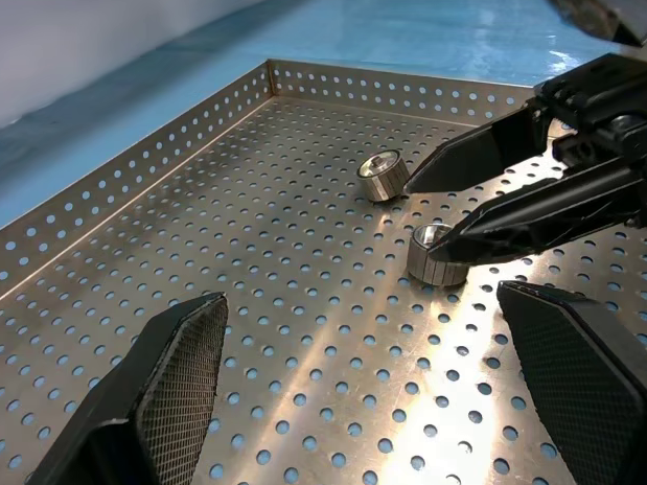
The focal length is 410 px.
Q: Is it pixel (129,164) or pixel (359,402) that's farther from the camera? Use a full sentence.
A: When pixel (129,164) and pixel (359,402) are compared by camera distance, the farther is pixel (129,164).
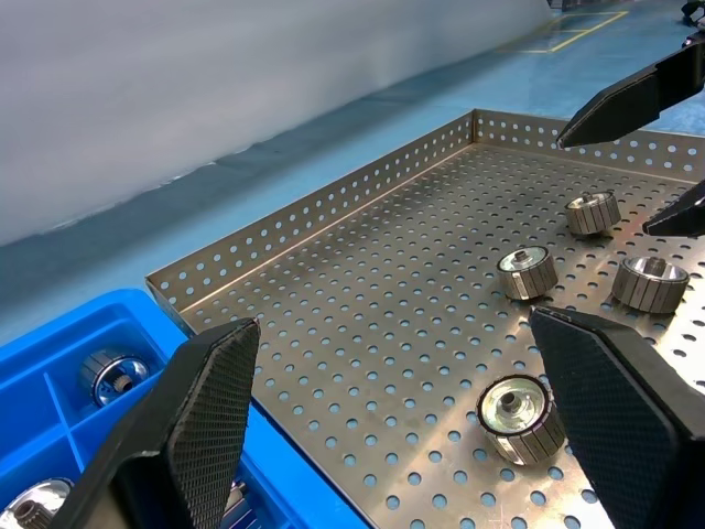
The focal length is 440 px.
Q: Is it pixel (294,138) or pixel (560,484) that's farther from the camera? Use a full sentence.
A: When pixel (294,138) and pixel (560,484) are compared by camera distance, the farther is pixel (294,138).
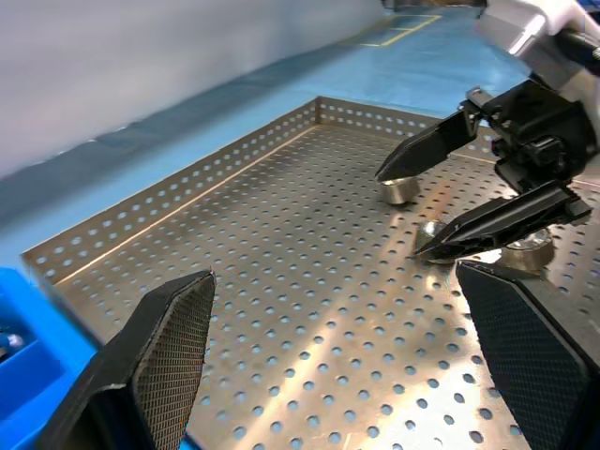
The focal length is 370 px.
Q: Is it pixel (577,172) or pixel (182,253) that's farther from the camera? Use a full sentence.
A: When pixel (577,172) and pixel (182,253) are compared by camera distance, the farther is pixel (182,253).
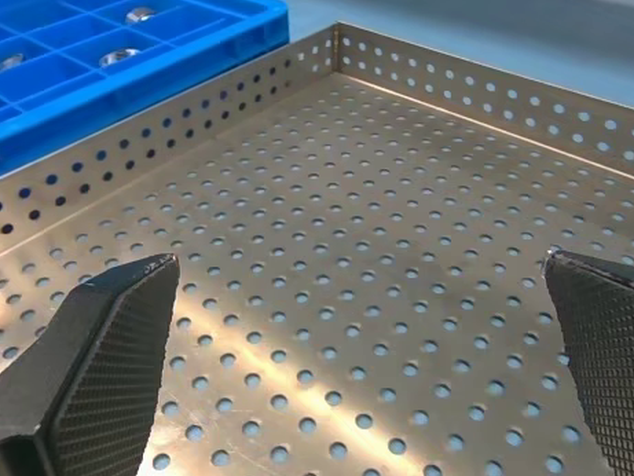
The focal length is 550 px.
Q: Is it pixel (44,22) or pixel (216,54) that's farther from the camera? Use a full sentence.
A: When pixel (44,22) and pixel (216,54) are compared by camera distance, the farther is pixel (44,22).
